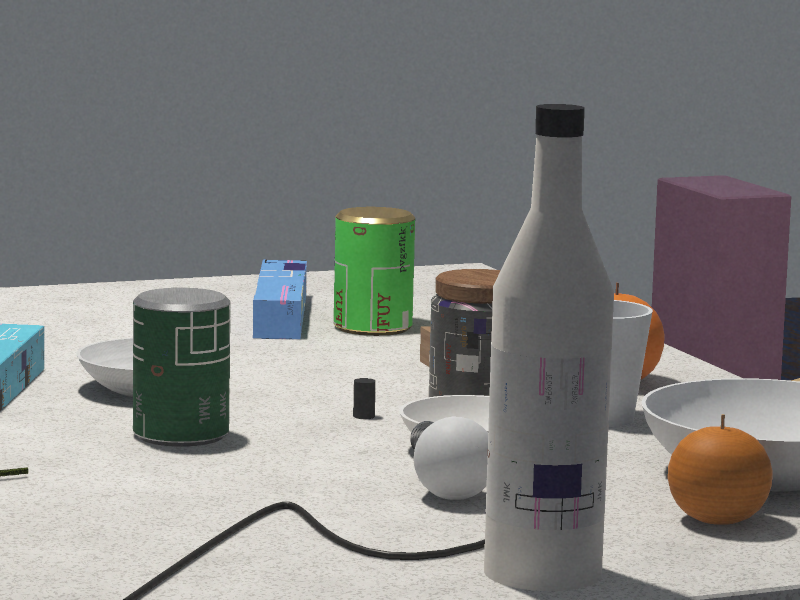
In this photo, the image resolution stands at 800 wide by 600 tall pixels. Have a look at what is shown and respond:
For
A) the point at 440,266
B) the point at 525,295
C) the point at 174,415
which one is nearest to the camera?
the point at 525,295

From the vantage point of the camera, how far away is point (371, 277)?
223.7 cm

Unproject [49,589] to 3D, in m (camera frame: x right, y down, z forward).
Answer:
(-0.217, 0.179, 1.509)

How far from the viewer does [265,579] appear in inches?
60.61

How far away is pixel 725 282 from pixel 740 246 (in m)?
0.078

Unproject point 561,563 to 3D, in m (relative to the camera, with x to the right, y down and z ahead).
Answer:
(0.101, 0.165, 1.528)

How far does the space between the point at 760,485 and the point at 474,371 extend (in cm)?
35.7

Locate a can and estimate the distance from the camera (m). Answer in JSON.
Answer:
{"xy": [181, 366], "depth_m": 1.834}

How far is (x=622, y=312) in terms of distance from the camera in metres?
1.979

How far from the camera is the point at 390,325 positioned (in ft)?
7.383

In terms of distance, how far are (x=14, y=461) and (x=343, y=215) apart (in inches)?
21.38

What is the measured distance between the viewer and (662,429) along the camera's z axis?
5.779 feet

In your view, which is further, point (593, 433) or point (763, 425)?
point (763, 425)

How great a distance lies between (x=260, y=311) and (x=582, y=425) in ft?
2.464

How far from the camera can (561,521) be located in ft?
4.993

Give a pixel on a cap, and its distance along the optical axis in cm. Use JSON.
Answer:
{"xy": [364, 398], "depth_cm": 194.2}

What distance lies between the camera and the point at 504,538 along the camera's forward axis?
1535mm

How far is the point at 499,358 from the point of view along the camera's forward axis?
59.86 inches

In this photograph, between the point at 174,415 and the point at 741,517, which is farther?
the point at 174,415
